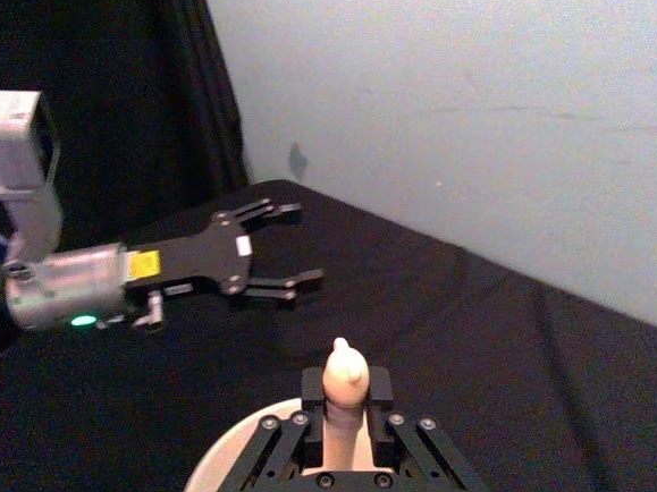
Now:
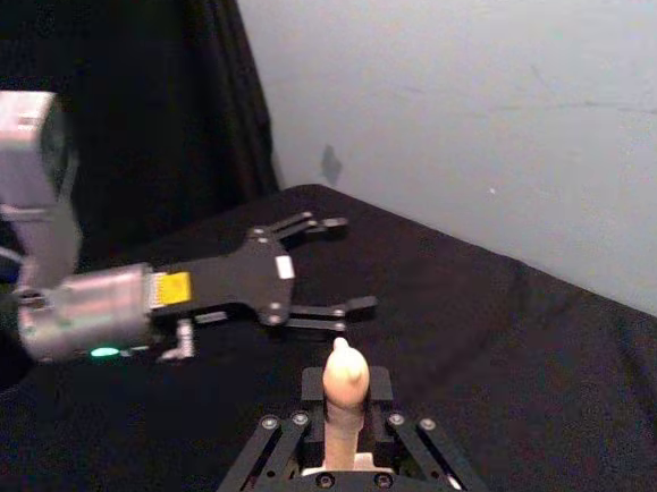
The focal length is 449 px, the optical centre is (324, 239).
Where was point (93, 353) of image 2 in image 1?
[73, 321]
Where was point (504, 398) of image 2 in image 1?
[437, 362]
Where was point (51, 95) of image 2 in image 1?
[39, 94]
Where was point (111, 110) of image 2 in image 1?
[84, 106]
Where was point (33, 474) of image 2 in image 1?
[14, 437]
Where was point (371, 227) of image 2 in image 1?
[332, 218]
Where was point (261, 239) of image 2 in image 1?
[223, 222]
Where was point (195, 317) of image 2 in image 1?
[164, 290]
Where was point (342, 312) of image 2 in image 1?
[293, 283]
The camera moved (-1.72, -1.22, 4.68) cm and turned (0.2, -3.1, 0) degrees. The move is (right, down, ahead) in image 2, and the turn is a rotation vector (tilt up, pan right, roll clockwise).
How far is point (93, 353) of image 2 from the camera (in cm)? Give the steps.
Match in image 1: (73, 321)
Lens distortion: small
With the camera's turn undone = (73, 321) rotated by (-0.2, 3.1, 0) degrees = (104, 320)
Parallax in y = 320 - 353 = -33 px
Pixels from centre = 320 - 239 = 81 px
Depth = (focal length · move down - pixels from centre · move ahead) / parallax = (449 · (-1.22) - 81 · 4.68) / (-33) = (-547.78 - 379.08) / (-33) = -926.86 / (-33) = 28.1 cm
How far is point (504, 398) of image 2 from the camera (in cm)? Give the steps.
Match in image 1: (437, 362)
Lens distortion: small
With the camera's turn undone = (437, 362) rotated by (-0.2, 3.1, 0) degrees = (463, 366)
Parallax in x = 463 - 504 = -41 px
Pixels from centre = 463 - 324 = 139 px
Depth = (focal length · move right - pixels from centre · move ahead) / parallax = (449 · (-1.72) - 139 · 4.68) / (-41) = (-772.28 - 650.52) / (-41) = -1422.8 / (-41) = 34.7 cm
